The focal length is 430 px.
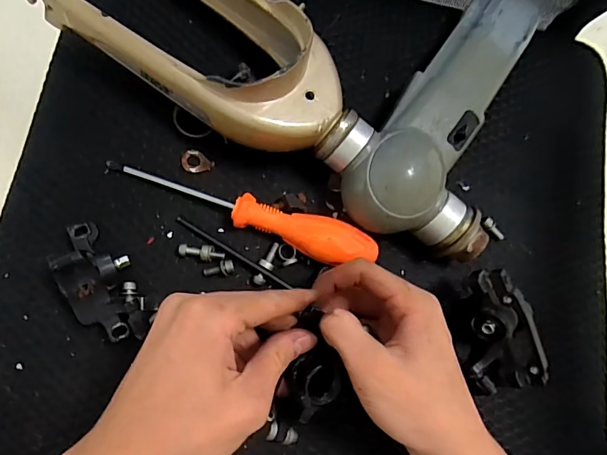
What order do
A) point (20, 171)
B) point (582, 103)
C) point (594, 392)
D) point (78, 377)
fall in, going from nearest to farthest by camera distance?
point (78, 377) < point (20, 171) < point (594, 392) < point (582, 103)

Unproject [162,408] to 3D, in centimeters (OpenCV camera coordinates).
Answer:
(-6.5, 8.3, 18.8)

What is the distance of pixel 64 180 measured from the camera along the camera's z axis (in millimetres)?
289

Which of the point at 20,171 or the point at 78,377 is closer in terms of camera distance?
the point at 78,377

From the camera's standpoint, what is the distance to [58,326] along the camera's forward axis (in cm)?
26.8

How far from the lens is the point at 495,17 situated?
1.212 feet

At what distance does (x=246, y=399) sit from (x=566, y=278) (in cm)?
27.7

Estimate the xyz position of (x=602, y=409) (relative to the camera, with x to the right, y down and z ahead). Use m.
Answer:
(0.216, 0.135, 0.346)

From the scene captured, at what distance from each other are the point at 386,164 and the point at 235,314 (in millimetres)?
150

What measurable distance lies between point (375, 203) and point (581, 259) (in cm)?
18.8

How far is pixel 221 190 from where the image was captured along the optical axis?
1.051 ft

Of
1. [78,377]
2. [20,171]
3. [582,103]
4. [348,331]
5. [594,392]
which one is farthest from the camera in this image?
[582,103]

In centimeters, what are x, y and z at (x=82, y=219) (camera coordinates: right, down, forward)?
(-15.4, -0.6, 28.3)

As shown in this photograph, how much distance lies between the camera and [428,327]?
252 millimetres

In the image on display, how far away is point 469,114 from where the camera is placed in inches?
13.29

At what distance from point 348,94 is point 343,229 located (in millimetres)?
122

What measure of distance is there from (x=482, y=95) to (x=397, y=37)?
90 millimetres

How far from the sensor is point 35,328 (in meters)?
0.27

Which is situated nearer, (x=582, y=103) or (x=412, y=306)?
(x=412, y=306)

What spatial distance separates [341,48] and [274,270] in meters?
0.20

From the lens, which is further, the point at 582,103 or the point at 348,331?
the point at 582,103

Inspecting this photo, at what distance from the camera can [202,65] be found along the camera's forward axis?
34.6 cm

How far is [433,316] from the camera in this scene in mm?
257
